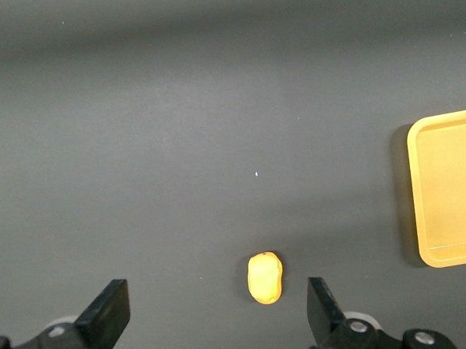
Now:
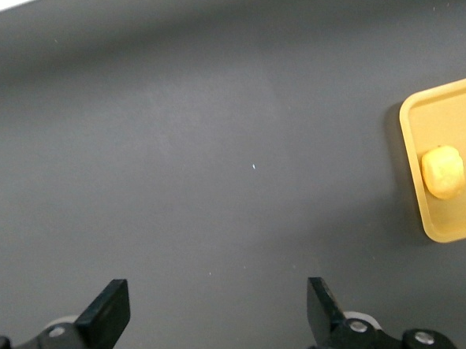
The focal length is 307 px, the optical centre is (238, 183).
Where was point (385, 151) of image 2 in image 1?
[388, 171]
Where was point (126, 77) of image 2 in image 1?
[134, 69]
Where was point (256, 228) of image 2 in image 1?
[253, 236]
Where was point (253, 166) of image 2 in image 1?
[256, 173]
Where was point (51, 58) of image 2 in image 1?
[56, 40]
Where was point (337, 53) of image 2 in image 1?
[352, 69]
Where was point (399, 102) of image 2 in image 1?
[408, 124]
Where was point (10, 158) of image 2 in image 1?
[1, 140]
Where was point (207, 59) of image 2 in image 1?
[220, 59]
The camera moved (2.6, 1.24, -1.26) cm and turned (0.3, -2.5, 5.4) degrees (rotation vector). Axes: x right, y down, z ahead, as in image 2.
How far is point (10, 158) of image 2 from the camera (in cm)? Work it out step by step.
Match in image 1: (1, 140)
Lens distortion: small
Without the rotation = (1, 140) rotated by (-0.3, 2.5, -5.4) degrees = (19, 164)
Shift in x = 19 - 10 = 9 px, too small to triangulate
Estimated depth ~ 58.0 cm
